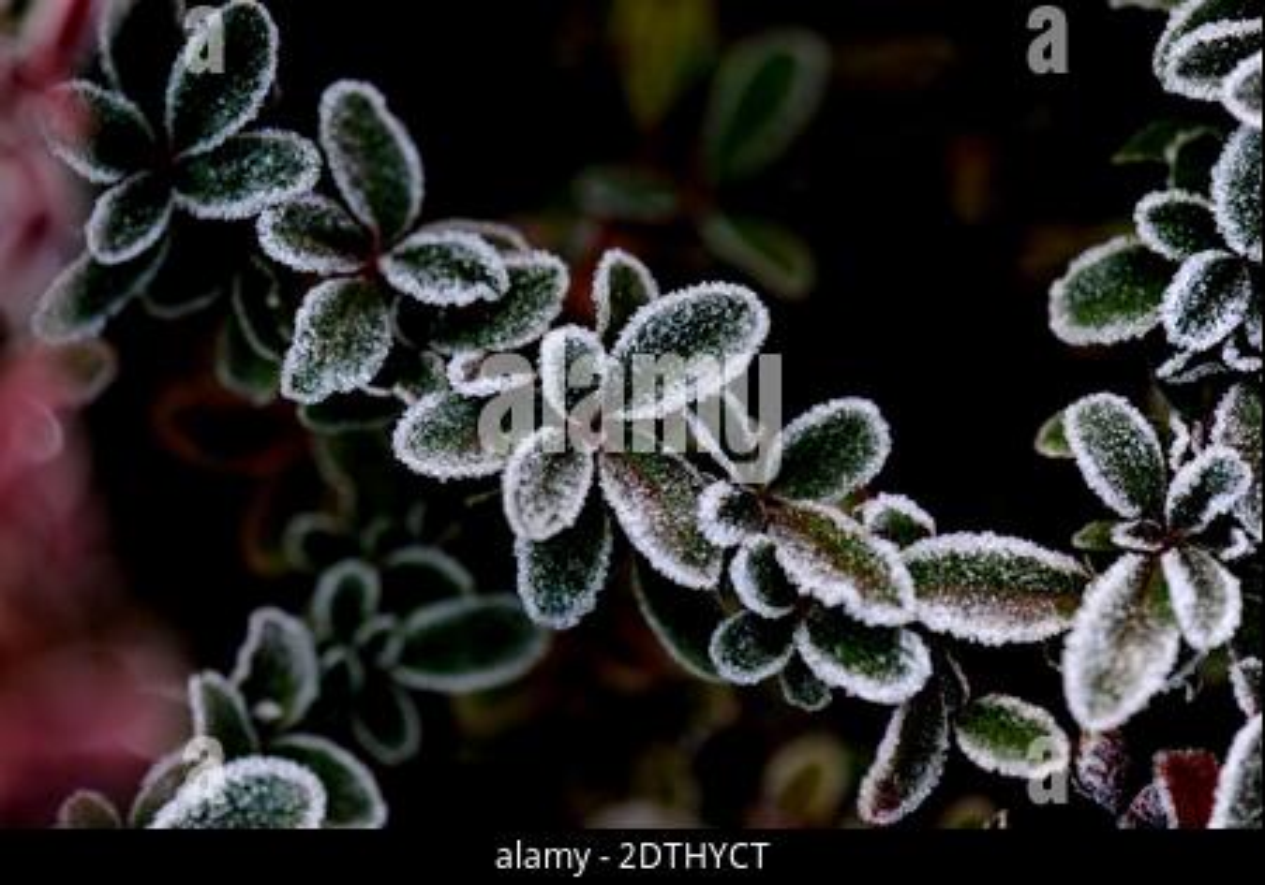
Operator: So how far is the frosted leaf near x=993, y=588 from the green leaf near x=248, y=799? Round it.
Robot: The segment joining the frosted leaf near x=993, y=588 and the green leaf near x=248, y=799 has a length of 4 inches.
Operator: Say the depth of the frosted leaf near x=993, y=588. Round it.
Robot: From the lens, the frosted leaf near x=993, y=588 is about 13 inches away.
Operator: Could a parallel gripper set to 1 inch close around the frosted leaf near x=993, y=588?
Robot: yes
Operator: What distance is the green leaf near x=248, y=799 from the camera at? Round it.
Robot: The z-distance from the camera to the green leaf near x=248, y=799 is 13 inches.
